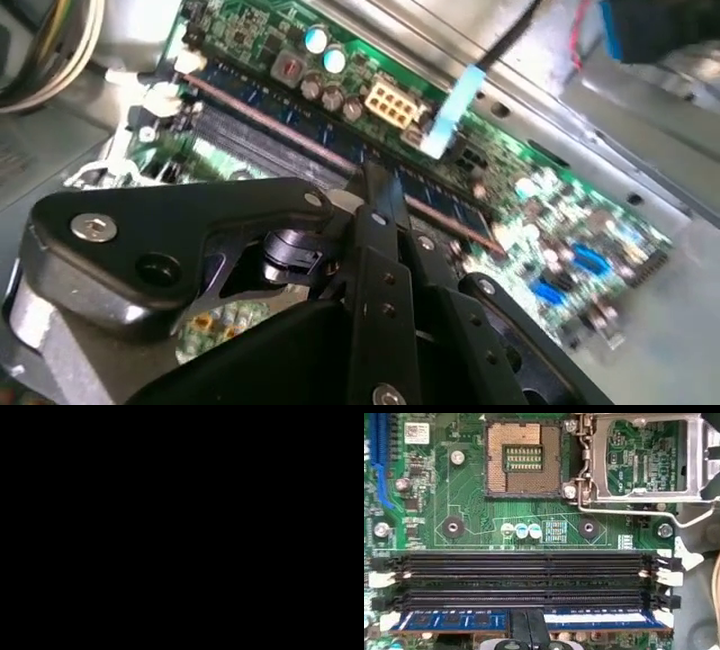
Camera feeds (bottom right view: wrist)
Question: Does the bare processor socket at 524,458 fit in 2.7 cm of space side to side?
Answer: No

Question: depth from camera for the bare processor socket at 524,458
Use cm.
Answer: I'd estimate 19.3 cm.

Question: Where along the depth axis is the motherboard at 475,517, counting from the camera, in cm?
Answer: 19.5 cm, roughly.

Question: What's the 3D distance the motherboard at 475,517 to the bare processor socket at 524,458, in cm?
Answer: Somewhere around 4.2 cm.

